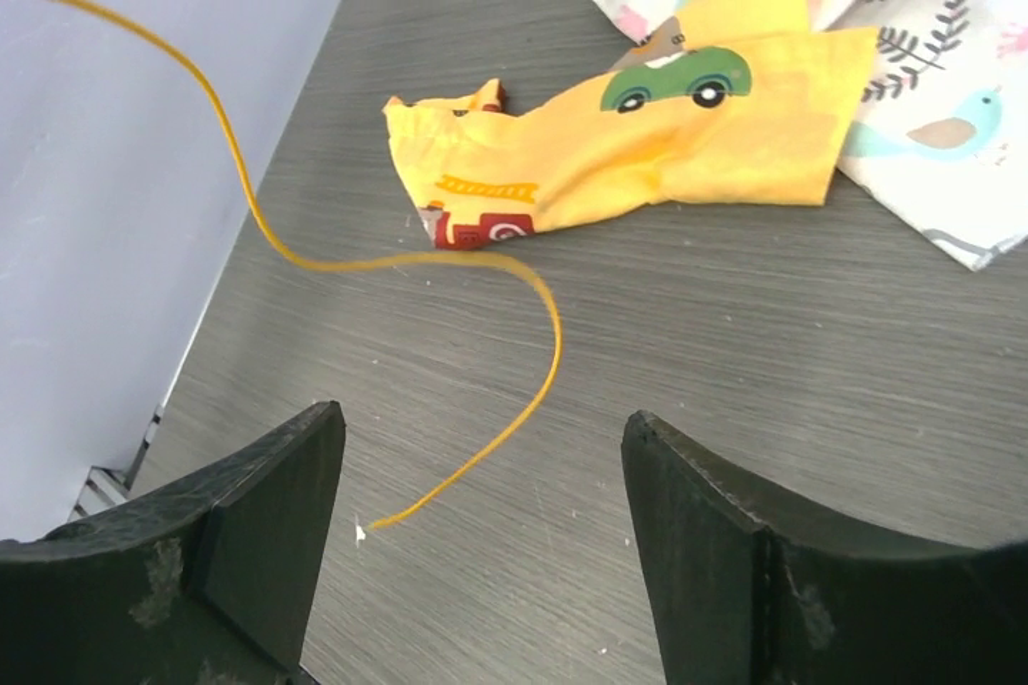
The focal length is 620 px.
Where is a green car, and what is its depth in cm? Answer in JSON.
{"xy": [707, 74], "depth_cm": 35.0}
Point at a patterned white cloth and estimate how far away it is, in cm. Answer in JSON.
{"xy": [977, 136], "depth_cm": 28.5}
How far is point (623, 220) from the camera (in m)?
0.389
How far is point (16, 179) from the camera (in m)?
0.569
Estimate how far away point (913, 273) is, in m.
0.290
